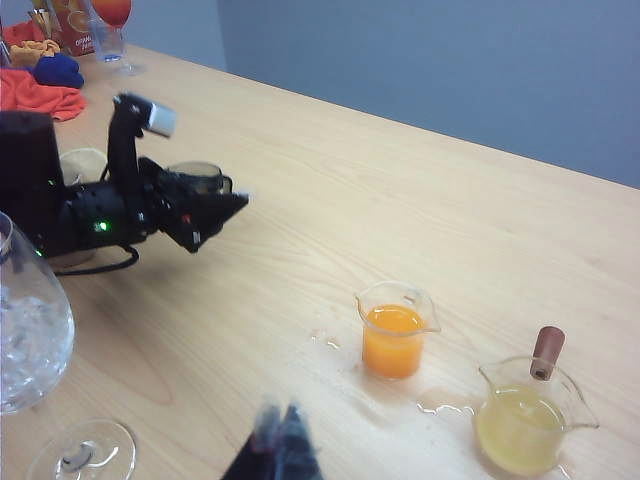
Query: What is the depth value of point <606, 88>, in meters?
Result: 1.265 m or so.
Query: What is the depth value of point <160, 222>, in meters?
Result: 0.393 m or so.
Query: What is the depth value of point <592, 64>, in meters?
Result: 1.258 m or so.
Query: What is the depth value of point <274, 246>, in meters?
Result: 0.517 m or so.
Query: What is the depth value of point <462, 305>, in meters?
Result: 0.440 m or so.
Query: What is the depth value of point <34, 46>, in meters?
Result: 0.888 m or so.
